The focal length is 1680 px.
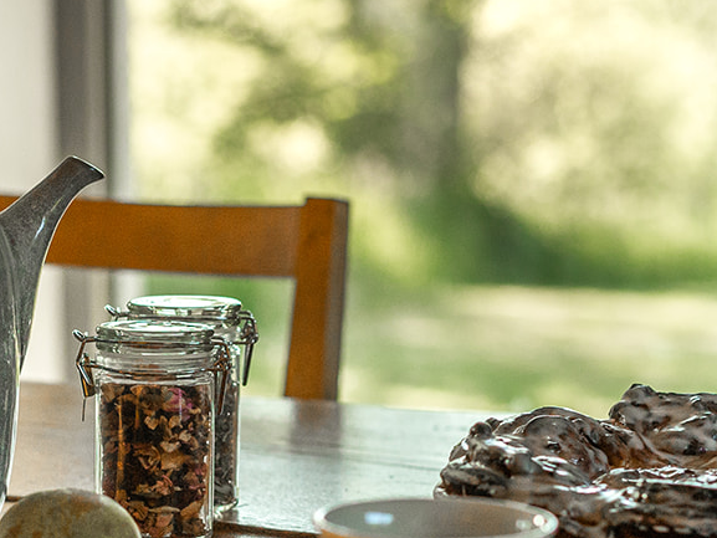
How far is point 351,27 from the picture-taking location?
179 inches

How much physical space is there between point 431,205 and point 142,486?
3.67 meters

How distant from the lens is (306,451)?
122 cm

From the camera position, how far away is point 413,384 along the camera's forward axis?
4400 millimetres

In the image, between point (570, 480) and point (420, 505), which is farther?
point (570, 480)

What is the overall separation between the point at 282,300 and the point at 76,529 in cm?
394

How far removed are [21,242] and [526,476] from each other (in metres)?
0.33

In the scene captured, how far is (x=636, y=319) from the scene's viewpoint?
14.7ft

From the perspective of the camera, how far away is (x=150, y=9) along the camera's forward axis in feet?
14.7

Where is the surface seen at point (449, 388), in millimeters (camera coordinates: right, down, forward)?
(234, 312, 4387)

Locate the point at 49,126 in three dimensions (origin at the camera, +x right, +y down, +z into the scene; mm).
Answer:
(-520, -240, 2812)

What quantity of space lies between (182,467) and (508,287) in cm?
366

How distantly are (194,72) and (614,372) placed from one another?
136 centimetres

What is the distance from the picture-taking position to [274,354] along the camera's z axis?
4280 millimetres

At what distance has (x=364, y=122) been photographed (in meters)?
4.62

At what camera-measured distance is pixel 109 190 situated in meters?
2.81

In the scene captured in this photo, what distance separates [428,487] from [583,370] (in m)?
3.36

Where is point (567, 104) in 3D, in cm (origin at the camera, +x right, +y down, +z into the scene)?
(54, -42, 447)

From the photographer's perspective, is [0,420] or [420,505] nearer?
[420,505]

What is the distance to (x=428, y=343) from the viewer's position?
4509mm
